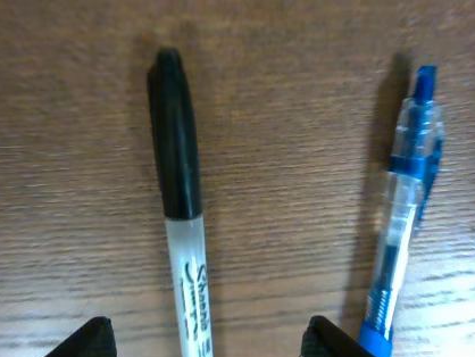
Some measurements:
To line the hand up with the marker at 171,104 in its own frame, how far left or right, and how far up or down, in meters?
0.013 m left / 0.051 m up
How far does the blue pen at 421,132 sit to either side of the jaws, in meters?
0.065 m right
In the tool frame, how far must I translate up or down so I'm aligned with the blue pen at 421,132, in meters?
0.042 m up
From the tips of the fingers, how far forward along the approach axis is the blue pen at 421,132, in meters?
Approximately 0.042 m
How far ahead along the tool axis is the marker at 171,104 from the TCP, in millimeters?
Approximately 42 mm
